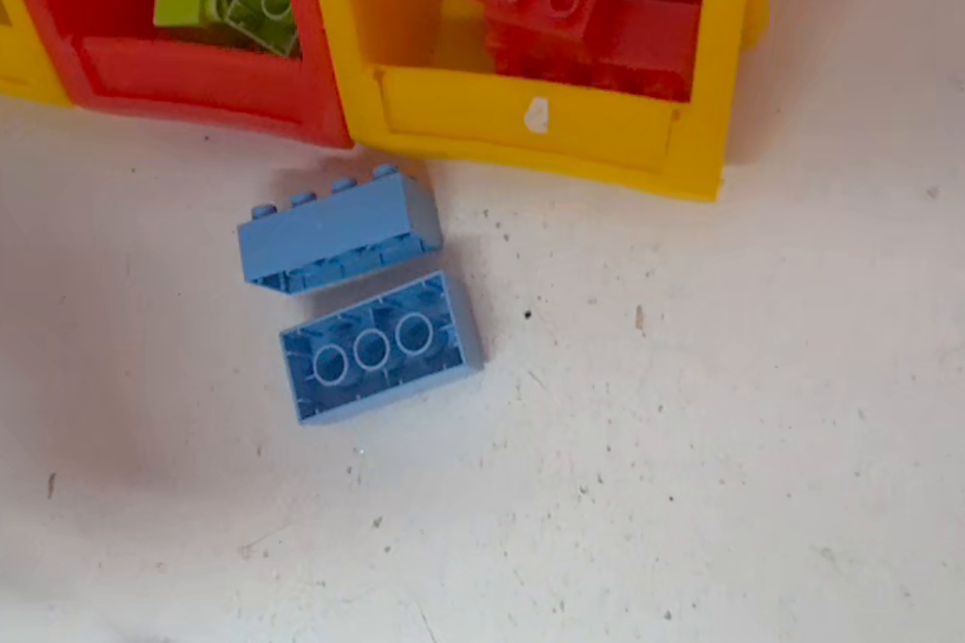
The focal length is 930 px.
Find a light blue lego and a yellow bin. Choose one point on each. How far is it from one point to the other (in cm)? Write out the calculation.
Light blue lego: pixel (403, 342), depth: about 31.2 cm
Yellow bin: pixel (403, 46), depth: about 30.7 cm
Offset in the image plane: about 9.1 cm
Depth offset = 31.2 - 30.7 = 0.5 cm
Distance = sqrt(offset in the image plane^2 + depth offset^2) = sqrt(9.1^2 + 0.5^2) = 9.1 cm
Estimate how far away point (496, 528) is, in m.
0.32
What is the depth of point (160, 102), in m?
0.33
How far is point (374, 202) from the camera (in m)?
0.31
